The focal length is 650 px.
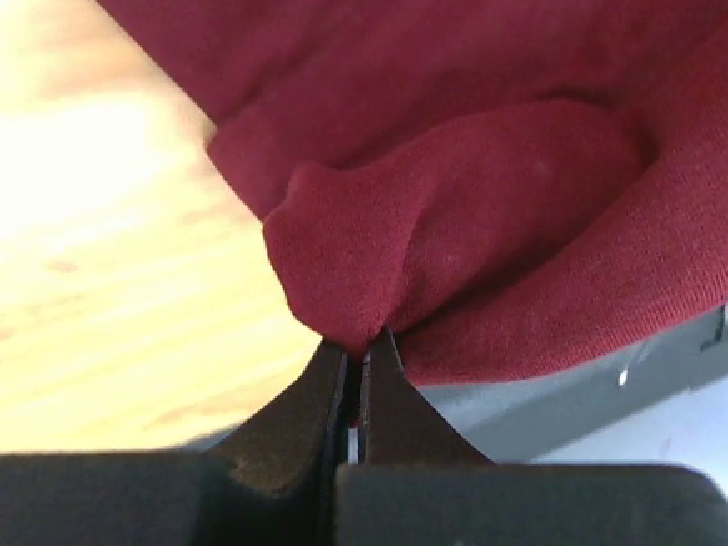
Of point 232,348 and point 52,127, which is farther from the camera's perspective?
point 232,348

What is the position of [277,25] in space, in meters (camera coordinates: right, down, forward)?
(-0.031, -0.089, 0.233)

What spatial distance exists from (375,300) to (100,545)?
10.1 cm

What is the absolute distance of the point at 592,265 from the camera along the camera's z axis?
5.72 inches

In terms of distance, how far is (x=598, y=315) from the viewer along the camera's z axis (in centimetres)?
14.4

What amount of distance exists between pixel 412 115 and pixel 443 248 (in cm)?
11.5

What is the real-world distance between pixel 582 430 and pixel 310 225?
39.2cm

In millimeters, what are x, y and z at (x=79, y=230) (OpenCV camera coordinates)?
(-108, -16, 251)

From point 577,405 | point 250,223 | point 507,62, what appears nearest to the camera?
point 507,62

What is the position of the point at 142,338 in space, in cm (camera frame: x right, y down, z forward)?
(-9.6, 2.8, 28.6)

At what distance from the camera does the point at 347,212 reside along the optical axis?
0.14 meters

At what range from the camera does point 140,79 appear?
0.759ft

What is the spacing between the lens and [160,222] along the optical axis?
0.26 m

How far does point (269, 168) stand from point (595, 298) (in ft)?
0.46

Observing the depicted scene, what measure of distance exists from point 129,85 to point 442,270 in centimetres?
14.8

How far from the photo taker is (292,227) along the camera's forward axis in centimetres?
13.8

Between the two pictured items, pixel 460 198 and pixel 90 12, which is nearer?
pixel 460 198

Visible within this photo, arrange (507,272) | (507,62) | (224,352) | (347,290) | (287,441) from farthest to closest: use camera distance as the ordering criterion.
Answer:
(224,352), (507,62), (507,272), (347,290), (287,441)

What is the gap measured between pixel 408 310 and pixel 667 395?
41.7 centimetres

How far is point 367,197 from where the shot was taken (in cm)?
13.7

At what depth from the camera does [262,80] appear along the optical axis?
0.24 m

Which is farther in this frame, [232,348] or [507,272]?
[232,348]

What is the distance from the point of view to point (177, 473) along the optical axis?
0.115 ft
